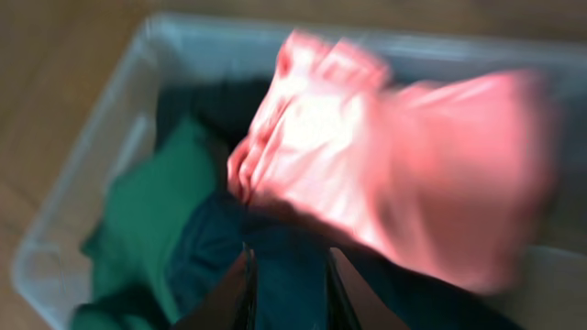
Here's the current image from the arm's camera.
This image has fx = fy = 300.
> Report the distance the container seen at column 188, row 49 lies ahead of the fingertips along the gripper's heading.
26.3 cm.
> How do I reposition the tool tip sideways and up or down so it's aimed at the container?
Left 11.0 cm and up 5.1 cm.
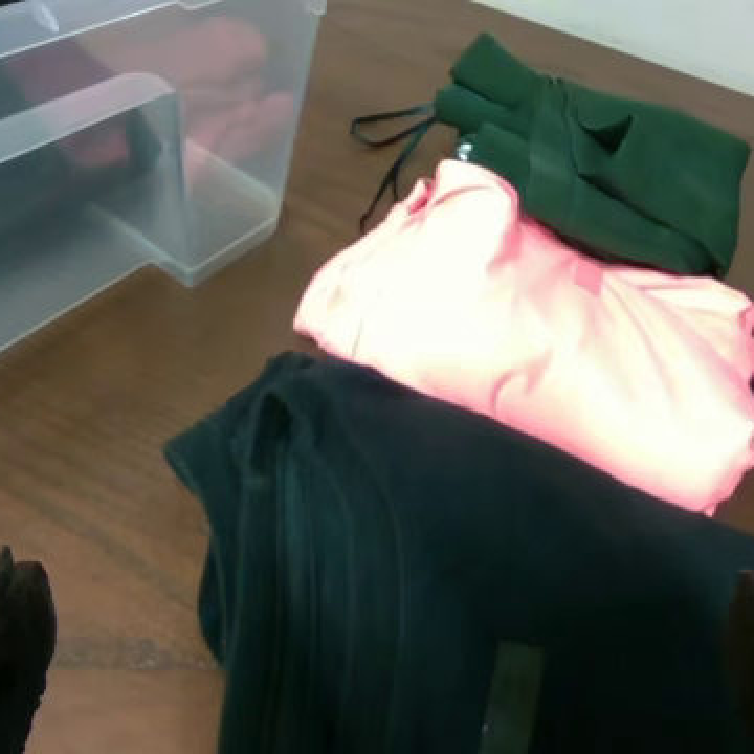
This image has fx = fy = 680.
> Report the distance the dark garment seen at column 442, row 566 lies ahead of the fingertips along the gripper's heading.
6.8 cm.
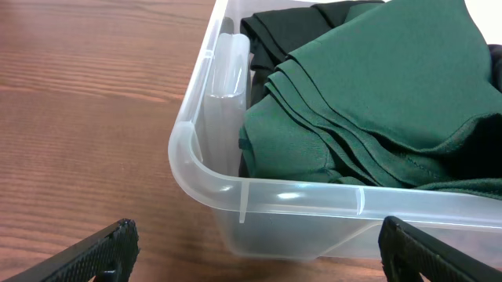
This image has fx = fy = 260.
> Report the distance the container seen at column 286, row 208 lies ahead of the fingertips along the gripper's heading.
0.6 cm.
